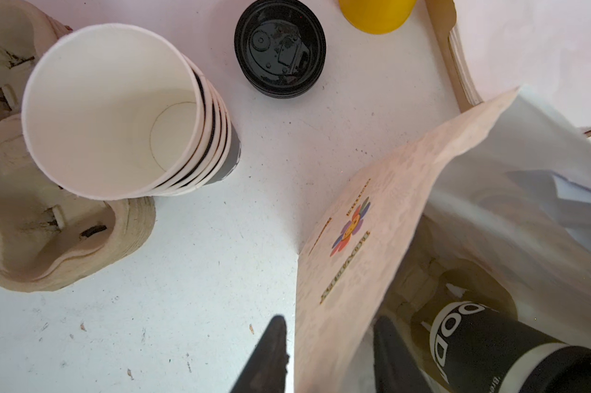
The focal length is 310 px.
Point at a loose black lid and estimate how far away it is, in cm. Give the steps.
Location: (280, 46)
Edges: (234, 47), (325, 47)
Span in pixels = 325 - 234 = 91 px
Actual span ≈ 9.1 cm
Distance from the camera = focal length * actual span / span in pixels = 310 * 9.1 / 91 = 31.0 cm
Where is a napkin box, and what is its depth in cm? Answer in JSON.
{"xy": [544, 29], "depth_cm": 34.7}
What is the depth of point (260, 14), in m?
0.314
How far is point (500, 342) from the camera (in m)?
0.226
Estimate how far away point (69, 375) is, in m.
0.306
